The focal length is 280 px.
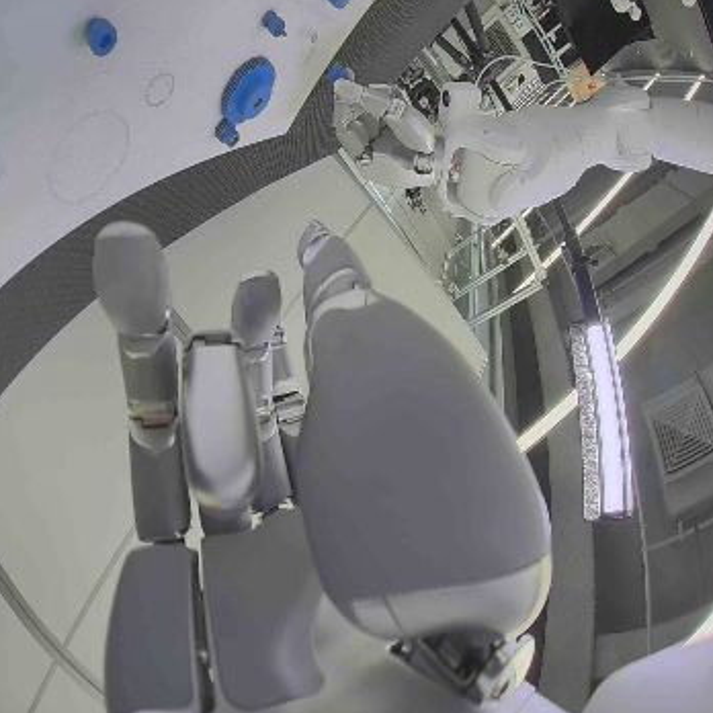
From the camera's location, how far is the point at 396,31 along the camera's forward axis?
334 mm

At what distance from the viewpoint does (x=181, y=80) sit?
140 mm

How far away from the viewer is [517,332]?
7.725ft

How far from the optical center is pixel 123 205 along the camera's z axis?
18.5 cm

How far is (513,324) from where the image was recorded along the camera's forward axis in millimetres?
2436

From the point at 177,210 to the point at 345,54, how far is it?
0.969 feet

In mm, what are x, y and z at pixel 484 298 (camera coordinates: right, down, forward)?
(1240, -439, 2481)

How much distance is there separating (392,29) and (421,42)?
19.4 centimetres

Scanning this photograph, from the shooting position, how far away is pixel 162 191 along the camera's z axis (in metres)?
0.23

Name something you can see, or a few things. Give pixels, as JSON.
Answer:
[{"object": "board", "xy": [25, 93]}]

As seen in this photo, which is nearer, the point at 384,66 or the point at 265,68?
the point at 265,68

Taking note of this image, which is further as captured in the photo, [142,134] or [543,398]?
[543,398]

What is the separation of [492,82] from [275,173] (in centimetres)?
61.5

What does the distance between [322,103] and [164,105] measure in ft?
1.07

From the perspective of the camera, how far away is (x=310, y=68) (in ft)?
0.88

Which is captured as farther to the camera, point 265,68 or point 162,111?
point 265,68

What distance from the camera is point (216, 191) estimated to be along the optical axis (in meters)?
0.34

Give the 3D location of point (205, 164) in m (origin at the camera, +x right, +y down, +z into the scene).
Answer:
(-0.177, -0.180, 0.263)
